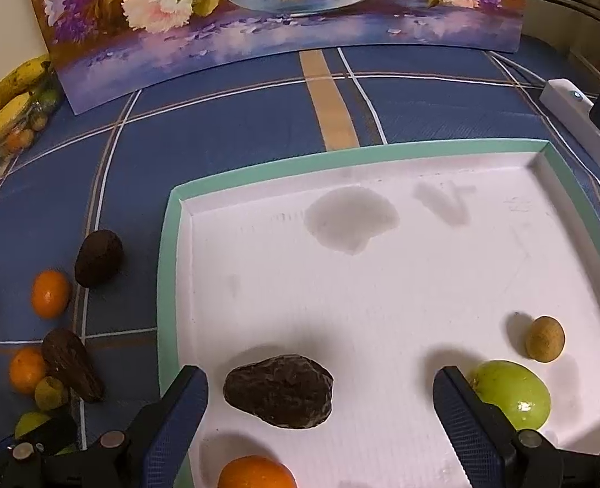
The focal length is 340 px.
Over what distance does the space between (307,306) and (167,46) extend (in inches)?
12.77

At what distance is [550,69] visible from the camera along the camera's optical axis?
325 millimetres

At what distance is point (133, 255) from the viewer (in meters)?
0.22

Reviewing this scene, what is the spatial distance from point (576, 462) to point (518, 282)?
154 millimetres

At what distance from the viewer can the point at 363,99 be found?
27.4cm

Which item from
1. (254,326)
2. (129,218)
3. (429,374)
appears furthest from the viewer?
(129,218)

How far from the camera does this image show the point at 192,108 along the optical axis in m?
0.30

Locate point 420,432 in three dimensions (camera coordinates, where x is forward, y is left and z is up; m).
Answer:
(0.147, -0.062, -0.096)

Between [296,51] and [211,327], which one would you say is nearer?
[211,327]

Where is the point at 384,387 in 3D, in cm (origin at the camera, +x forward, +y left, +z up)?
(16.1, -4.4, -7.5)

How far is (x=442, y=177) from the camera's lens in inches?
8.97

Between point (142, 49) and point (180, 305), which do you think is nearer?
point (180, 305)

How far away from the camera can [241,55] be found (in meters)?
0.34

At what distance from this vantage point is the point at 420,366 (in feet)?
0.54

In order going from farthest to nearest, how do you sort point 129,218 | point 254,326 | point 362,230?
1. point 129,218
2. point 362,230
3. point 254,326

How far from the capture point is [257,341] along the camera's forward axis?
0.18 m

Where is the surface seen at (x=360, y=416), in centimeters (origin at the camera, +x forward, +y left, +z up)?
(15.5, -3.0, -8.8)

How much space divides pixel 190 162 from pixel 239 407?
0.19 metres

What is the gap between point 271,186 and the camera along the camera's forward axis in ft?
0.73

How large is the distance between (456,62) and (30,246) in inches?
18.81

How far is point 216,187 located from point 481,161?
192 mm

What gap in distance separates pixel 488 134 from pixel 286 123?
174 millimetres

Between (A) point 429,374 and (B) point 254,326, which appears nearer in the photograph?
(A) point 429,374
